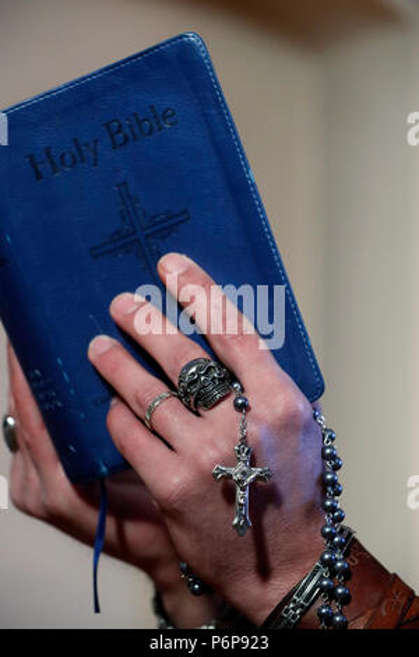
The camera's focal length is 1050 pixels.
Query: Based on this photo, what's the distance between the skull ring located at (203,383) and the crucifix pendant located at (242,484)?
A) 3.0 cm B) 1.7 cm C) 5.3 cm D) 0.9 cm
Result: C
Query: Guess how far the crucifix pendant is from the lens.
A) 101.0 cm B) 207.0 cm C) 24.1 cm D) 49.3 cm
Result: D
Query: Depth reading at the skull ring located at (203,383)?
A) 51.0 cm B) 83.3 cm
Result: A
